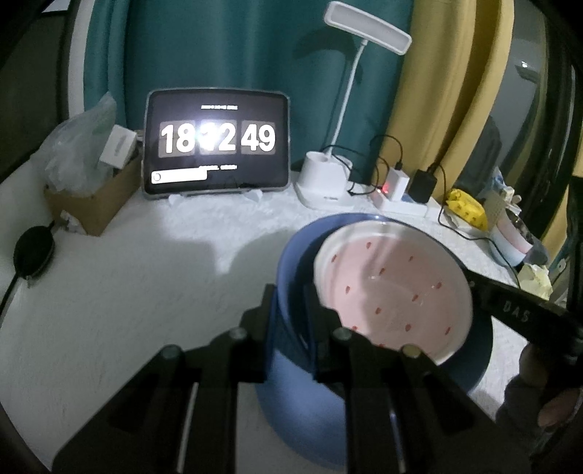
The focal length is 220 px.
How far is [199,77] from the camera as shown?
308 mm

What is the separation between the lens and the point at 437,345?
108 millimetres

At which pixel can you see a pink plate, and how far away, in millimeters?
(394, 291), 174 millimeters

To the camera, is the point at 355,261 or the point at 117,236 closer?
the point at 355,261

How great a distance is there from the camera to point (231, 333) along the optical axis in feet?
0.250

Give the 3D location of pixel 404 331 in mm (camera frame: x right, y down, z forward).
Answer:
(89, 75, 147)

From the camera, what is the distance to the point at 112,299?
17.2cm

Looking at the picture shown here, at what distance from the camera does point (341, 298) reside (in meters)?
0.170

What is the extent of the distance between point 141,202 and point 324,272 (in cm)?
31.5

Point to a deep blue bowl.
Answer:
(303, 411)

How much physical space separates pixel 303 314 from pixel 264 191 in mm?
294

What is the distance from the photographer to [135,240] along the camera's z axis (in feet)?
0.784

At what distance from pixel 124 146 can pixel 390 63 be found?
495 millimetres

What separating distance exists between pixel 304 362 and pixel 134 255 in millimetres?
237

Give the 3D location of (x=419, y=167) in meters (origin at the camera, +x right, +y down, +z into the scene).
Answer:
(0.288, -0.151, 0.425)

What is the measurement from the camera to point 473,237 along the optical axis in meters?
0.414

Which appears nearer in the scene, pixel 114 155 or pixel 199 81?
pixel 114 155

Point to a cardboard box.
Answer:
(94, 208)

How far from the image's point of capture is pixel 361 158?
464 millimetres

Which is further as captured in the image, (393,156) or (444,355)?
(393,156)
